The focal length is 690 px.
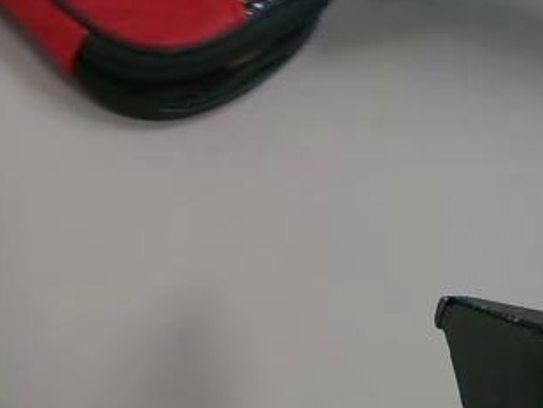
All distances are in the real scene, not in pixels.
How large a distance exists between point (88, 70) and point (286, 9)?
0.235 ft

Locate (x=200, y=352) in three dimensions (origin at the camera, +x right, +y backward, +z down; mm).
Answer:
(-18, -175, 38)

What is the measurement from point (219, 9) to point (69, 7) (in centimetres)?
4.9

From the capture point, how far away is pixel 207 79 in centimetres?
23.0

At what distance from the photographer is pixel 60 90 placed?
0.22 metres

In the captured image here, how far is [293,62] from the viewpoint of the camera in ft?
0.85

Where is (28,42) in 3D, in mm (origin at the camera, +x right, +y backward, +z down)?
(-81, -228, -55)

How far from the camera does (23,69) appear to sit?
0.22 metres

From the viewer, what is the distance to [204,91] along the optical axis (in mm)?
229

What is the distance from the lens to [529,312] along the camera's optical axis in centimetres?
9.4

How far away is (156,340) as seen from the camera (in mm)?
174

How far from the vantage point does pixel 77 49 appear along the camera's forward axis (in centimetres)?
21.6

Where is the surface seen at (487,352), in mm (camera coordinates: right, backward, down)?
(28, -95, 20)

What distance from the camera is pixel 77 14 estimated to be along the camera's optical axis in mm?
218
